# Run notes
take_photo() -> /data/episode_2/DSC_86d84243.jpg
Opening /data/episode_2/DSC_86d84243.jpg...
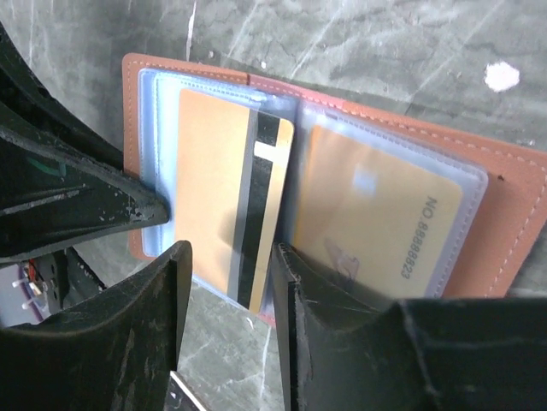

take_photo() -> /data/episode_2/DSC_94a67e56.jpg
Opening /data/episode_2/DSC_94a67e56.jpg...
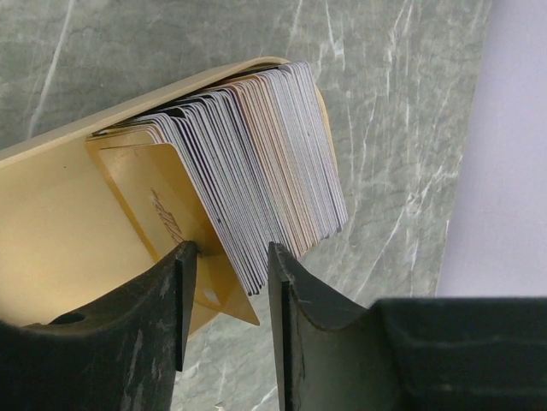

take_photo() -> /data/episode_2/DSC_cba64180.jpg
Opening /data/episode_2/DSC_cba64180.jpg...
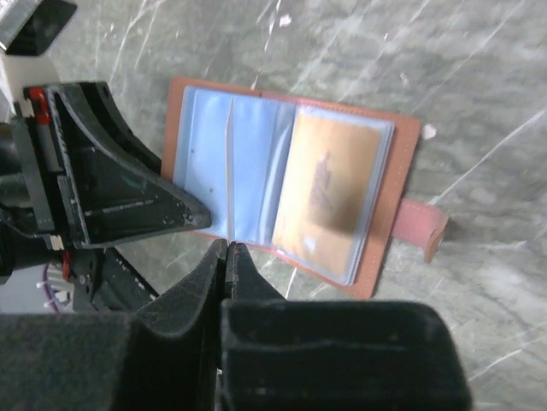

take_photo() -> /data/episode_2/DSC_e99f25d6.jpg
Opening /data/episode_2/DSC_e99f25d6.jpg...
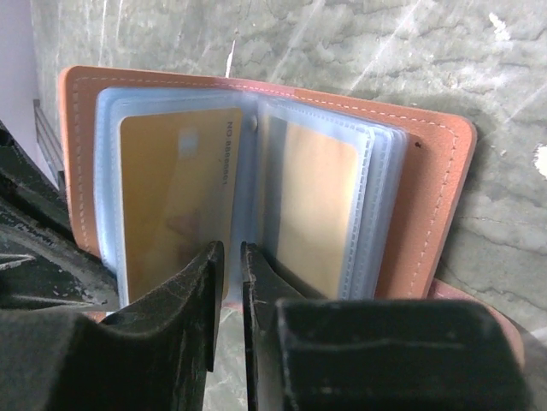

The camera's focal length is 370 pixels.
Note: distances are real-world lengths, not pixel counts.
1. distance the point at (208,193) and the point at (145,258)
3.0 centimetres
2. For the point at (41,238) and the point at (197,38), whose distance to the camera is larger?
The point at (197,38)
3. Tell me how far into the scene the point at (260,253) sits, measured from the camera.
13.7 centimetres
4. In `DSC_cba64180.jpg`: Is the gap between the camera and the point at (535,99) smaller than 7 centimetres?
No
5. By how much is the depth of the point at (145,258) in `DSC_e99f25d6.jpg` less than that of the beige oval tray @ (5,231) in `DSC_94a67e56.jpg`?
2.5 centimetres
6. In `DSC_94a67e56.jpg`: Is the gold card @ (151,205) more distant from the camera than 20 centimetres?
No
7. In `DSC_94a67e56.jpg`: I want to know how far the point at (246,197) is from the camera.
15.0 centimetres
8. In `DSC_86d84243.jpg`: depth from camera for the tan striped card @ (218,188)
15.1 centimetres
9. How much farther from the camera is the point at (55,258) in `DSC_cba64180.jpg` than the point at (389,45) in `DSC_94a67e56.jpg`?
14.7 centimetres
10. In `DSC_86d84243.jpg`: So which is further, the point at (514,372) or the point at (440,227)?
The point at (440,227)
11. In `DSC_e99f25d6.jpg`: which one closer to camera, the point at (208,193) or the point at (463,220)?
The point at (463,220)
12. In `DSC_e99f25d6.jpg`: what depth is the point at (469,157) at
8.7 centimetres
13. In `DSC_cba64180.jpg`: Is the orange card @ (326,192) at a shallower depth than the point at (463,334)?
No
